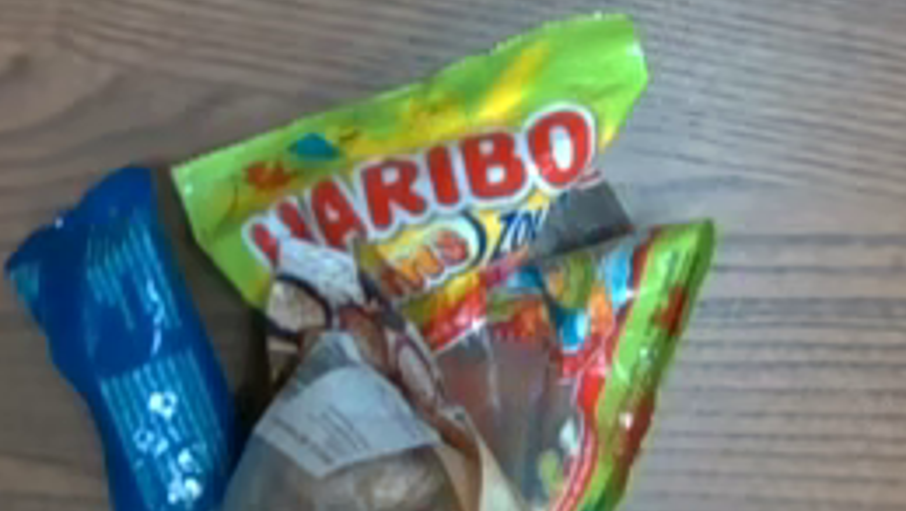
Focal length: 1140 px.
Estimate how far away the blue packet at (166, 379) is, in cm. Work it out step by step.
Real span ≈ 3.7 cm
Edge pixels: (91, 413), (216, 358)
Span in the image = √((216 − 91)² + (413 − 358)²) = 137 px
Depth = focal length × real span ÷ span in the image = 1140 × 3.7 ÷ 137 = 30.8 cm
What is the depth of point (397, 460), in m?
0.28
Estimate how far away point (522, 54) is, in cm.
33.1
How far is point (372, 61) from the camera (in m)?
0.36
